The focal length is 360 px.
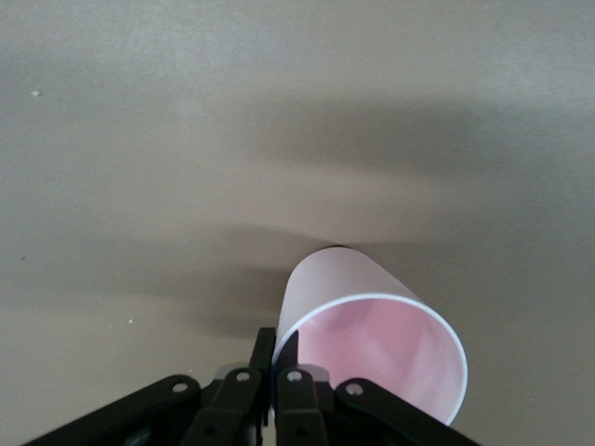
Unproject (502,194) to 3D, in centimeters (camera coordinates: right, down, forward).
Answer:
(10.9, -1.7, 19.3)

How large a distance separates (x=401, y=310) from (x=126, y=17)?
0.646 ft

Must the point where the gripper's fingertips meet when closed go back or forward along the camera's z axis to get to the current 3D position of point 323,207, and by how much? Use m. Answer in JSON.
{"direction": "forward", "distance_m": 0.033}

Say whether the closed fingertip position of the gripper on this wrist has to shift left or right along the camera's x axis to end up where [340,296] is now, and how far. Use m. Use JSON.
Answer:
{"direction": "right", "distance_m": 0.025}

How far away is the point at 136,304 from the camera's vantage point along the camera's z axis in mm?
222

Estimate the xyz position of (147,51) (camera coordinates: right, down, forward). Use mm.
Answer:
(-73, -83, 170)

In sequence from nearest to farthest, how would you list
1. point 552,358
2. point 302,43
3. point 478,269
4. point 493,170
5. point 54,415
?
1. point 302,43
2. point 493,170
3. point 478,269
4. point 552,358
5. point 54,415

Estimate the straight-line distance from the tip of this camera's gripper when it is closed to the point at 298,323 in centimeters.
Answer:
4.4

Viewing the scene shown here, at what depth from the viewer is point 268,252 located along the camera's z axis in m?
0.207

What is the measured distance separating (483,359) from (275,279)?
0.146 meters

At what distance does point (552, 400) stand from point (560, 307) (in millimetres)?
76

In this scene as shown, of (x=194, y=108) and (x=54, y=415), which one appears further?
(x=54, y=415)

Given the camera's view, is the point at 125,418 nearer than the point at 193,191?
Yes

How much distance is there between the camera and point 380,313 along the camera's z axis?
0.210 m

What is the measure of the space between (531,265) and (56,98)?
10.70 inches

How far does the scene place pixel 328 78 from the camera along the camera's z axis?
0.173m

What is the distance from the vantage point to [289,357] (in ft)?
0.441

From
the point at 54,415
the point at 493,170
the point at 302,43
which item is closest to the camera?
the point at 302,43

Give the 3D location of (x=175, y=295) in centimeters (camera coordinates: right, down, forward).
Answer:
(-7.6, 4.1, 21.9)

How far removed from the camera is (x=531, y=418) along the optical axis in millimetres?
251

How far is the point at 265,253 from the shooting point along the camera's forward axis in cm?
20.8

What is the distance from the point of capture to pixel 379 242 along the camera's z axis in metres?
0.204

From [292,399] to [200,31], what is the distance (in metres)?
0.160

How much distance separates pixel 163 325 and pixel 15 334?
98mm

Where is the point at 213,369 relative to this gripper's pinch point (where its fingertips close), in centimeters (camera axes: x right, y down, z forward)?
(-4.8, 3.3, 7.5)

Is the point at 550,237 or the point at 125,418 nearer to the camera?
the point at 125,418

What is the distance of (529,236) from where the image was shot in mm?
201
